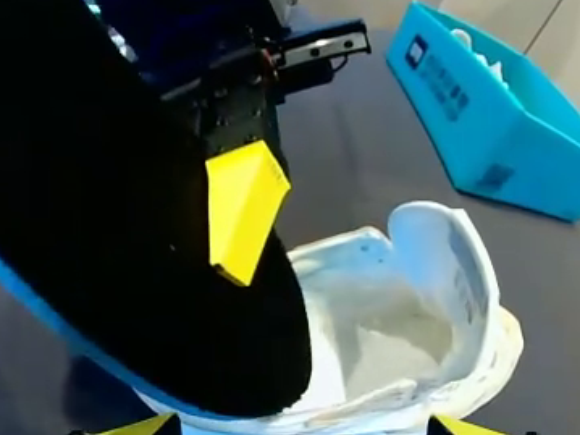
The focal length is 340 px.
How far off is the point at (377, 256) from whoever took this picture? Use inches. The camera is 6.4 inches from the point at (377, 256).
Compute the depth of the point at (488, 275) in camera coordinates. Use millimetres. 98 millimetres.
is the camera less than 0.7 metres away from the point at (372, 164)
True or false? true
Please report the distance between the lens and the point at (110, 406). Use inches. Estimated at 7.1 inches.
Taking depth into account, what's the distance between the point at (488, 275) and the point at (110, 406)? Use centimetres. About 23.0 centimetres.
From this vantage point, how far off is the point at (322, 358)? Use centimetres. Roughly 20.5 centimetres.
